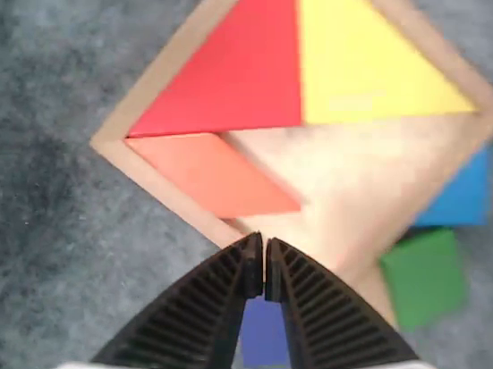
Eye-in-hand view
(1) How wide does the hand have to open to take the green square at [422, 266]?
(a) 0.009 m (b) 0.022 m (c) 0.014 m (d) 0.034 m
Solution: d
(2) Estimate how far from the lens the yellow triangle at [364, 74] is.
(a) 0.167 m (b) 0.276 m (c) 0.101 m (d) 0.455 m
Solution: a
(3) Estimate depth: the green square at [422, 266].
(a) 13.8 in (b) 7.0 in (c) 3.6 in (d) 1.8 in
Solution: b
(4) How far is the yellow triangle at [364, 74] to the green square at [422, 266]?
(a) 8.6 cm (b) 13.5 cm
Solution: a
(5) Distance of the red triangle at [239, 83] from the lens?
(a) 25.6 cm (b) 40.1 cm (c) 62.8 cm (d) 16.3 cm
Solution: d
